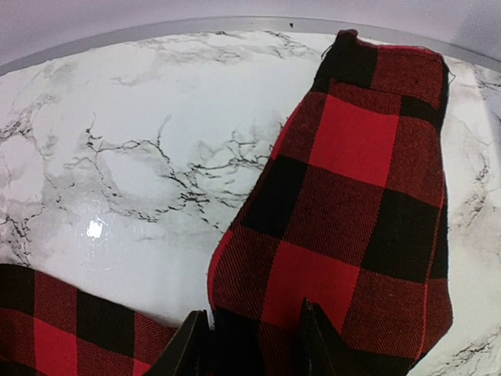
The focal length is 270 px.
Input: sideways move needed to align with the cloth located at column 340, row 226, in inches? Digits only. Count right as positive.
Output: 1.6
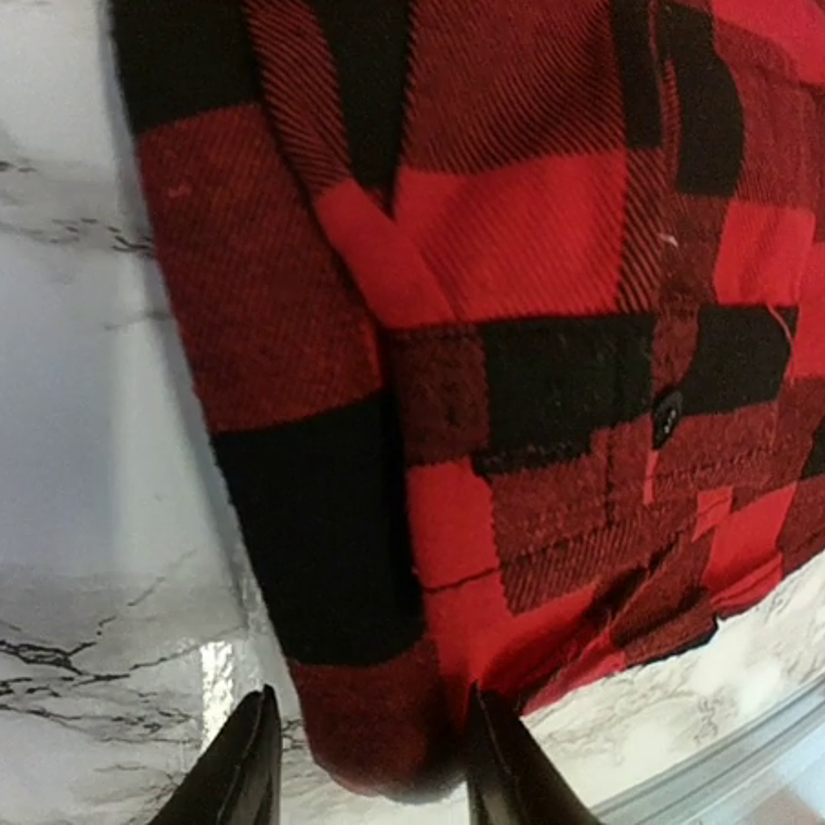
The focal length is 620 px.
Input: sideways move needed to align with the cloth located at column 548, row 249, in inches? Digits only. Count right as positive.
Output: 0.9
